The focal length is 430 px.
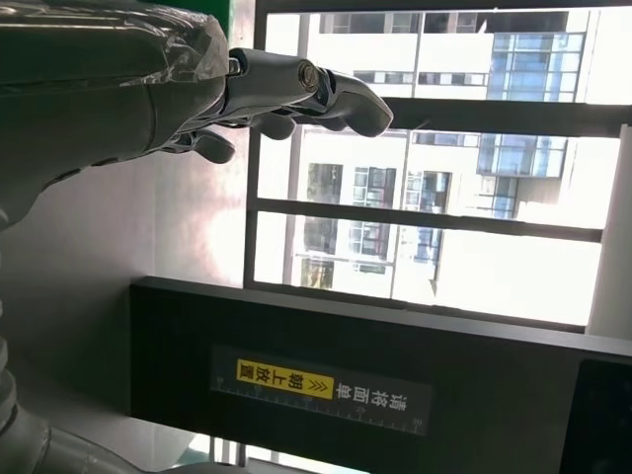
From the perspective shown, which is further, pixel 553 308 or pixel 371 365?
pixel 553 308

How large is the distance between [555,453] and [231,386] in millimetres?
260

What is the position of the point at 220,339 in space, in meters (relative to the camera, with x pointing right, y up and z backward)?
(-0.086, -0.091, -0.374)

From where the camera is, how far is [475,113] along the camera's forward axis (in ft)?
6.627

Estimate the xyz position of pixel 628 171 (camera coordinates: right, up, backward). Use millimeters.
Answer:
(1242, 263, -1786)

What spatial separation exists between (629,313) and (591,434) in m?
1.840

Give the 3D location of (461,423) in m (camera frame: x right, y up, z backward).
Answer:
(0.113, -0.146, -0.342)

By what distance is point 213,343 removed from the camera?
1.233ft

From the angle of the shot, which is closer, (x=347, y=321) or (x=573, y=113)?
(x=347, y=321)

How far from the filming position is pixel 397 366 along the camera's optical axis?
347 mm

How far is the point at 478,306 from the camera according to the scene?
216.5cm

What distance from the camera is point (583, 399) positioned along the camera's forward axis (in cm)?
32.3

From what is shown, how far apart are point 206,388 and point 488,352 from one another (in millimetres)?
241

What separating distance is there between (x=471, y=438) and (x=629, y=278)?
1.857 m

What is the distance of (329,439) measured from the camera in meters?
0.364

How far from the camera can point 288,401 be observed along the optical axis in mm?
368

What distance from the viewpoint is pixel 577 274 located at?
2.014 metres

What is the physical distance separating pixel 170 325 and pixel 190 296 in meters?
0.035

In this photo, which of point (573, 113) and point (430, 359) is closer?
point (430, 359)

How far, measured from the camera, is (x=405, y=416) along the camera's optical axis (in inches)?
13.78

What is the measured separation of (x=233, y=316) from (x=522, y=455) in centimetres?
25.2
